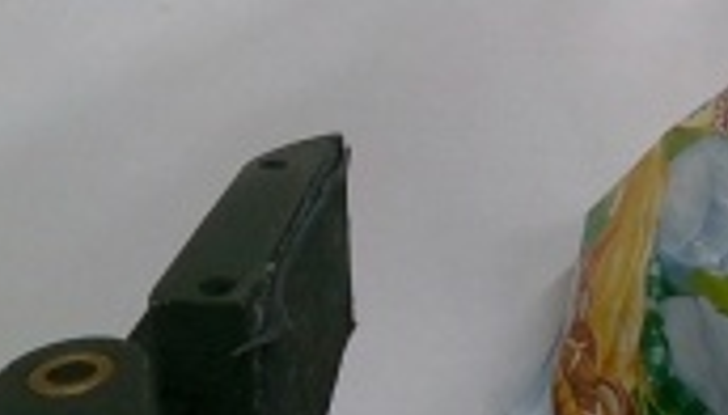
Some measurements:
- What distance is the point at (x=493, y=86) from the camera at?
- It's 25.2 cm away.
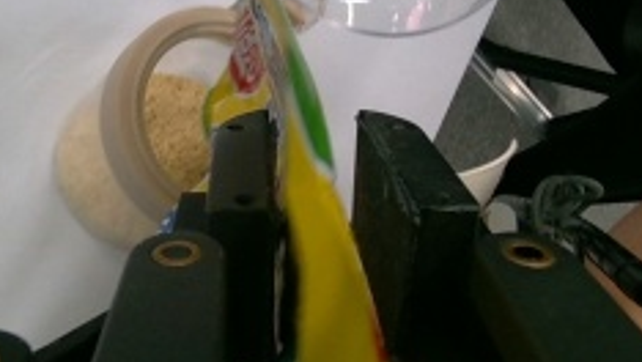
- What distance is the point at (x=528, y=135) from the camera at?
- It's 148.9 cm away.
